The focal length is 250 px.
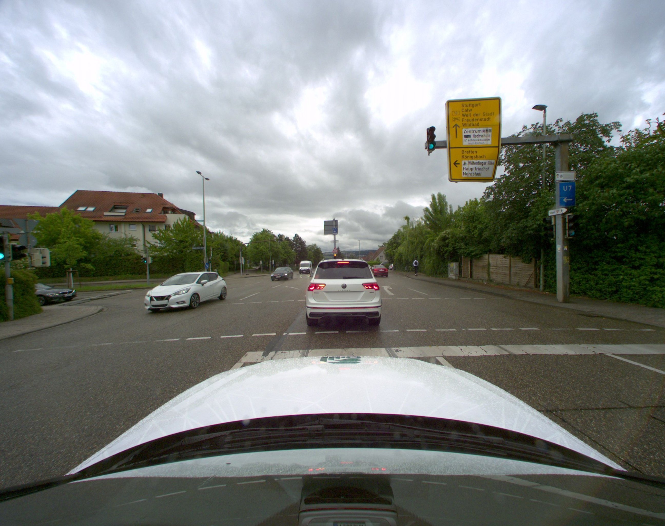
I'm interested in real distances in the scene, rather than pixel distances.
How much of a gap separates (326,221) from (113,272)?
29.3 metres

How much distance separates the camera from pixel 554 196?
10.1 m

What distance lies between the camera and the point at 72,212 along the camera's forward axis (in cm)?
3352

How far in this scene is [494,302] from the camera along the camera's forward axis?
9633mm

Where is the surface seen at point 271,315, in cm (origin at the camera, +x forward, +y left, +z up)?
(762, 200, -162)

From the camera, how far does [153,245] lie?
32.9 m

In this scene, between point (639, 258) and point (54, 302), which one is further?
point (54, 302)

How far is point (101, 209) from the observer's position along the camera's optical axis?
38.9 meters

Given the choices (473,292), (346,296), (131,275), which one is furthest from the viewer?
(131,275)

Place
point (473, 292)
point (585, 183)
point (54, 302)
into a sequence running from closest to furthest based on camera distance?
point (585, 183) < point (473, 292) < point (54, 302)

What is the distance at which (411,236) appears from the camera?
33.9 m

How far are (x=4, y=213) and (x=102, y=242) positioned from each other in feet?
65.9

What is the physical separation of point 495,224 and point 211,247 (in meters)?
33.4

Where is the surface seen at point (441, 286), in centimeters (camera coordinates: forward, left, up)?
(1642, -687, -162)

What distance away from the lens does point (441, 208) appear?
2367 cm

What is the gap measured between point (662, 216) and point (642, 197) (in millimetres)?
1651

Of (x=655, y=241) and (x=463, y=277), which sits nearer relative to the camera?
(x=655, y=241)

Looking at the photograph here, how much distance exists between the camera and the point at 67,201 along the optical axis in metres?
39.0

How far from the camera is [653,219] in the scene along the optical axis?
300 inches

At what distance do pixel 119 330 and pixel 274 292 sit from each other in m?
8.19

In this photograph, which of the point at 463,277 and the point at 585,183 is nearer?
the point at 585,183

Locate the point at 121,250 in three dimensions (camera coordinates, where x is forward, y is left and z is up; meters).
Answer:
(33.78, 29.25, 1.52)

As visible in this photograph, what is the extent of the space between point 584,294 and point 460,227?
1321 centimetres
